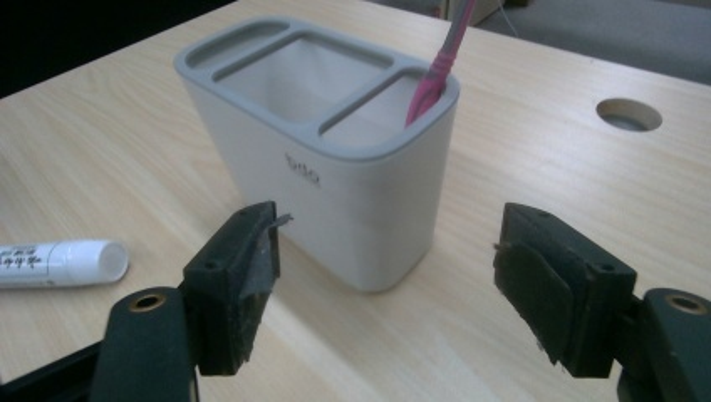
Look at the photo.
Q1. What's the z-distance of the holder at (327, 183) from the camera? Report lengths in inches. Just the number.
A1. 6.1

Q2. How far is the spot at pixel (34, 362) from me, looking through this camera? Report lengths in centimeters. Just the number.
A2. 20.8

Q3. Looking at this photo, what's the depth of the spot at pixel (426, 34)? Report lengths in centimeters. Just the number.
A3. 44.5

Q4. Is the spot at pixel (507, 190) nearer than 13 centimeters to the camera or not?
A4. no

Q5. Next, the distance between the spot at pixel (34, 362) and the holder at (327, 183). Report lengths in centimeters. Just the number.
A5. 20.6

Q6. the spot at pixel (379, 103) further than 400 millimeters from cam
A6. no

